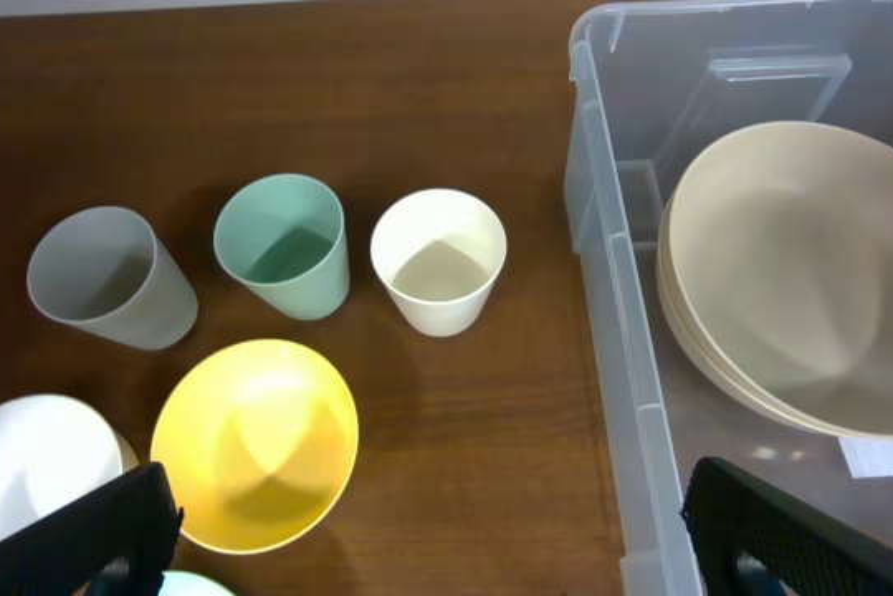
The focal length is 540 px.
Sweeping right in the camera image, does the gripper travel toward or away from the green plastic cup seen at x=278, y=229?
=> Away from.
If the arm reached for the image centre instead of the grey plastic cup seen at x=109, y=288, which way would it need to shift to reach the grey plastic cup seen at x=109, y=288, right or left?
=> Left.
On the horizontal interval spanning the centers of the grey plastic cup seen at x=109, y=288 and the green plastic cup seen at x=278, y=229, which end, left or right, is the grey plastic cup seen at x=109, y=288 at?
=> Left.
